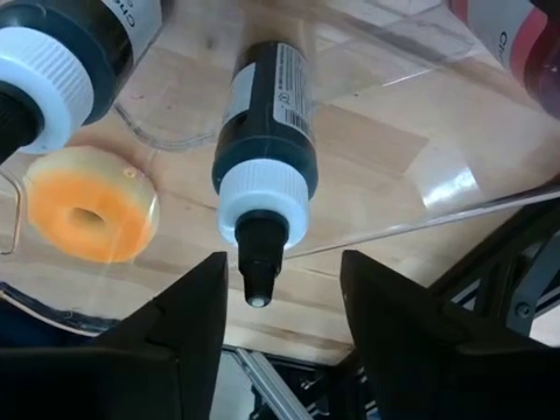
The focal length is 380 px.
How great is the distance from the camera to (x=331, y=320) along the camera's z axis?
36.0 centimetres

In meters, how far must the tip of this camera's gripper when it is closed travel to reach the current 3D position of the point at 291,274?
0.201

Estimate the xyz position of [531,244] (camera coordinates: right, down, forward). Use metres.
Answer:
(0.148, 0.020, 0.233)

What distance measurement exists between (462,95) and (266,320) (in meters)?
0.256

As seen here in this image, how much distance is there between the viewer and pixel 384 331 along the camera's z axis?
82mm

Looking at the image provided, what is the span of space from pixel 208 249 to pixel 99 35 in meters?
0.200

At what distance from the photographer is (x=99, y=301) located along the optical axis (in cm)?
33.0

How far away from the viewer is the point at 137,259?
0.289 metres

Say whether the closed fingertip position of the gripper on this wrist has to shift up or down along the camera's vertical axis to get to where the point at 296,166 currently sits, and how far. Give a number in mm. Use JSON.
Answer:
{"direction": "up", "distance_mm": 31}

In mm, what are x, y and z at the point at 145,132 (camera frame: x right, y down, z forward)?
(-75, -43, 206)

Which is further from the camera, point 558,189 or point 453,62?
point 558,189

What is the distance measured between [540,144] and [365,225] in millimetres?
106

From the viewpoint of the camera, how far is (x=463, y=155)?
217mm

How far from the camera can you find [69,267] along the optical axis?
29.6 cm

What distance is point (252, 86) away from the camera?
0.134m

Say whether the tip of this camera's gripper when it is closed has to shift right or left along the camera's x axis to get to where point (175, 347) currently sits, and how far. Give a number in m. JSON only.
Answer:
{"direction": "left", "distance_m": 0.020}

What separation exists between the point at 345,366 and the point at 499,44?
0.369 metres

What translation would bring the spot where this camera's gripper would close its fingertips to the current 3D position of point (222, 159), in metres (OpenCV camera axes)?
(-0.021, -0.033, 0.004)

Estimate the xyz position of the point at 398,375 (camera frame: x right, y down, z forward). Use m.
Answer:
(0.023, 0.033, 0.076)

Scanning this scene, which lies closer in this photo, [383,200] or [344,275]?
[344,275]

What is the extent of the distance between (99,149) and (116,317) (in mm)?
205

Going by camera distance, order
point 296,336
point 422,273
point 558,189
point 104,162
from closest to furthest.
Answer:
point 104,162
point 558,189
point 422,273
point 296,336

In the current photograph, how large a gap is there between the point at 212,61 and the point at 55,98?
10.7cm

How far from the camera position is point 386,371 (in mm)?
81

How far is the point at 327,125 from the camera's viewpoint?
8.00 inches

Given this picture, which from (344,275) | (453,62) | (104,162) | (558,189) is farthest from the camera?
(558,189)

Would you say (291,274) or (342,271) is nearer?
(342,271)
